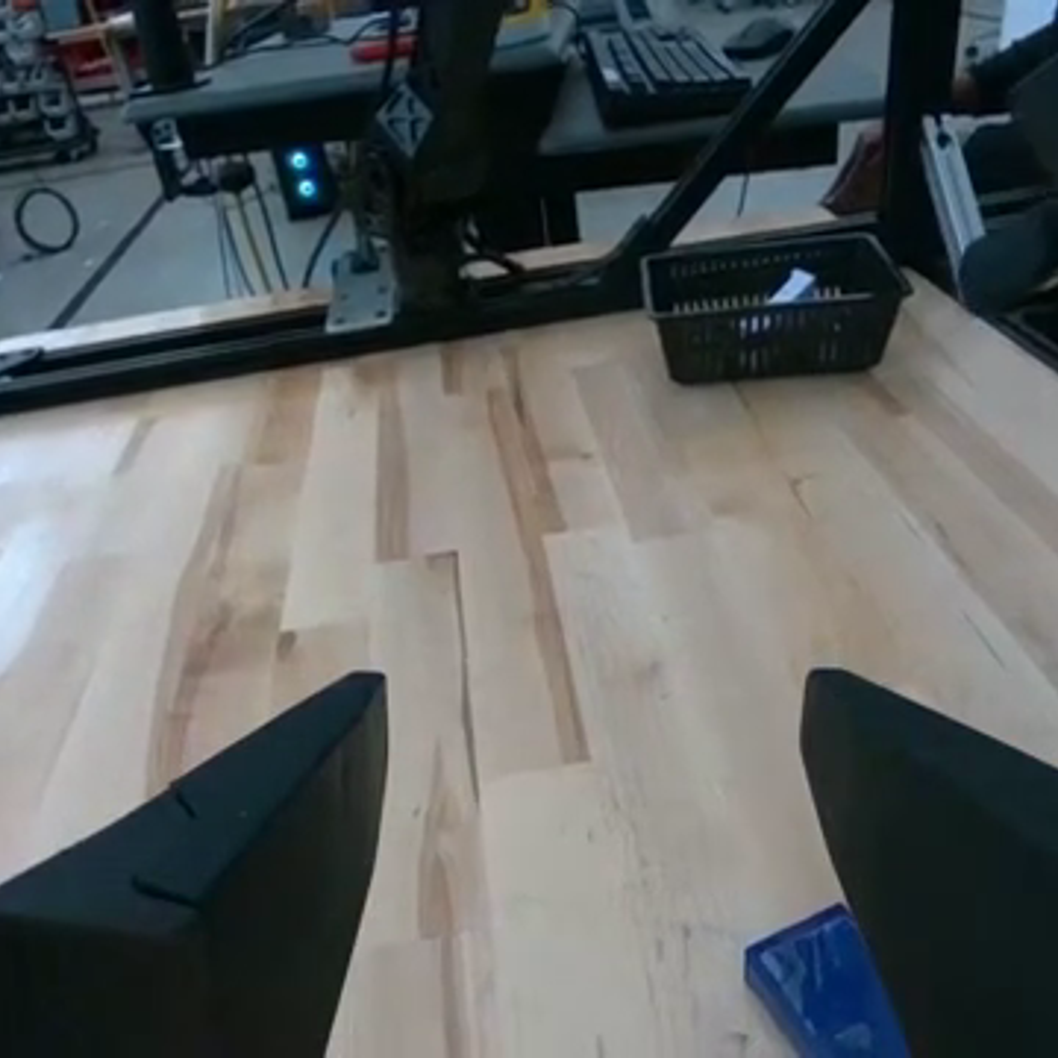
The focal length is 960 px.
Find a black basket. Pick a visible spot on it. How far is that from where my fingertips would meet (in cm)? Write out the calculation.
Where the fingertips would meet: pixel (602, 704), depth ≈ 11.0 cm
Black basket: pixel (736, 339), depth ≈ 57.8 cm
Forward = object depth − fingertip depth = 57.8 − 11.0 = 46.8 cm
Right of the fingertips ≈ 12.5 cm
Down from the fingertips ≈ -14.0 cm
Distance = √(forward² + right² + down²) = √(46.8² + 12.5² + (-14.0)²) = 50.4 cm
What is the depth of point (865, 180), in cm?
75.1
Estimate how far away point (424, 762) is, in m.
0.369
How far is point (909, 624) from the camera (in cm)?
39.5
